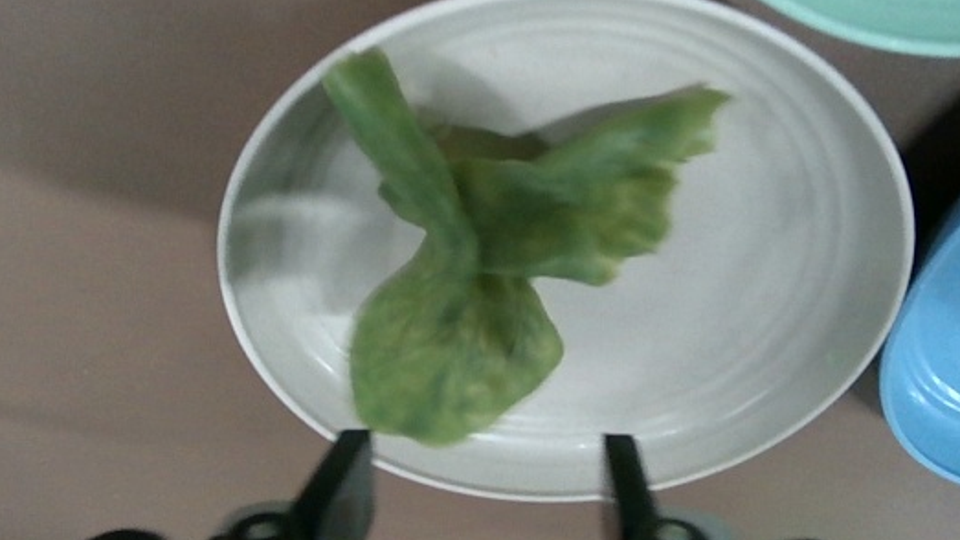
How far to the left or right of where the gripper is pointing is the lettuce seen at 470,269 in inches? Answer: Left by 0.2 in
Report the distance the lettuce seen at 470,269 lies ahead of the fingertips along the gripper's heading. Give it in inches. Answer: 0.6 in
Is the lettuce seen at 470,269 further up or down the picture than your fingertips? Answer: Up
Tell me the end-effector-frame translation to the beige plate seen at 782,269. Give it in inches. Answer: Right by 3.3 in, up by 1.7 in and forward by 1.9 in
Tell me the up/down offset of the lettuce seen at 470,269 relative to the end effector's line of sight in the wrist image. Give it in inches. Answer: Up by 1.9 in
